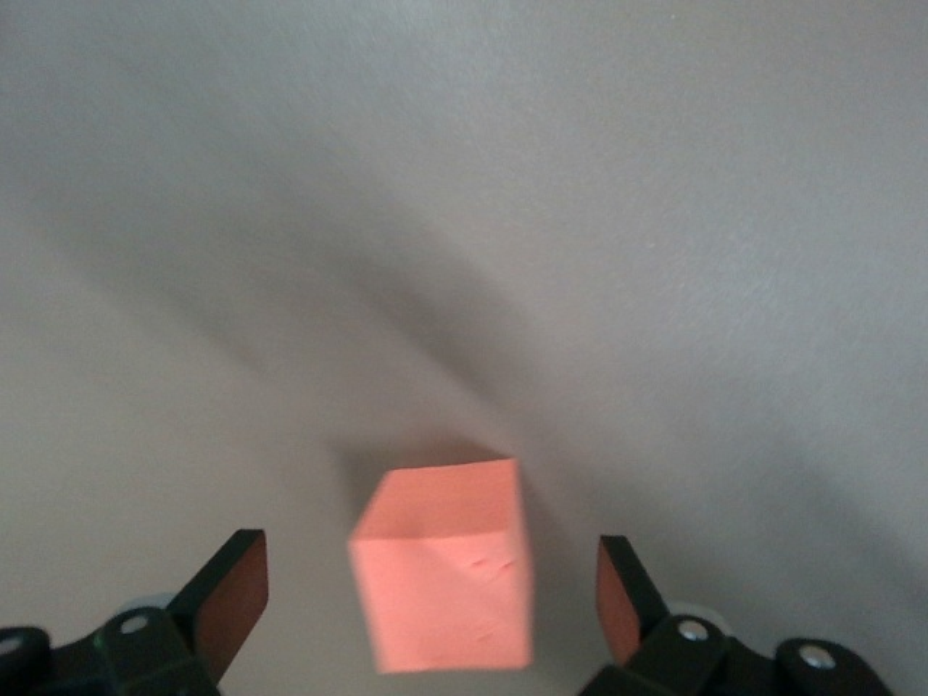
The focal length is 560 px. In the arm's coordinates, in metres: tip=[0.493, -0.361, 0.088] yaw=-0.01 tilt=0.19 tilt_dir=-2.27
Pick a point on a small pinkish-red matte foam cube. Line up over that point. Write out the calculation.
Small pinkish-red matte foam cube: at (440, 544)
Spot straight below the gripper: (471, 441)
Error right in the picture ≈ -0.005 m
Error up in the picture ≈ -0.016 m
Picture right, in the arm's axes = (cos(yaw), sin(yaw)) = (cos(-0.01), sin(-0.01)) = (1.000, -0.010)
Picture up, in the arm's axes = (-sin(yaw), cos(yaw)) = (0.010, 1.000)
Move = error right · picture right + error up · picture up = -0.005 · (1.000, -0.010) + (-0.016) · (0.010, 1.000) = (-0.005, -0.016) m
Goal = tip + move = (0.493, -0.361) + (-0.005, -0.016) = (0.488, -0.377) m
Distance to move = √((-0.005)² + (-0.016)²) = 0.017 m
Lined up already (within 0.02 m)? 0.017 < 0.02, so yes
